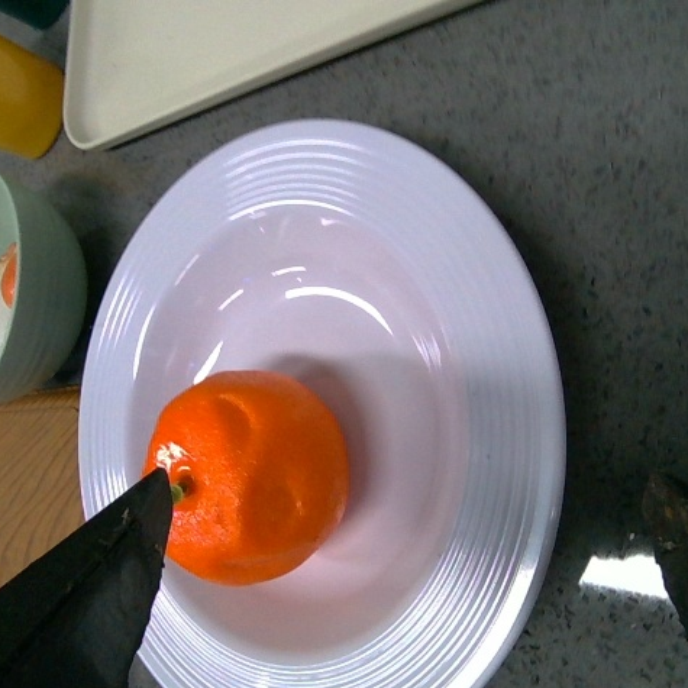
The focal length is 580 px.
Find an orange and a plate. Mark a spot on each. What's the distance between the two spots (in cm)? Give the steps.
Orange: pixel (249, 445), depth ≈ 17.7 cm
Plate: pixel (320, 252), depth ≈ 22.0 cm
Gap across the image ≈ 6.9 cm
Depth gap = 22.0 − 17.7 = 4.3 cm
Distance = √(gap across the image² + depth gap²) = √(6.9² + 4.3²) = 8.1 cm
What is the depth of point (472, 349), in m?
0.163
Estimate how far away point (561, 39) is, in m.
0.188
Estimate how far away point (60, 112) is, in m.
0.376
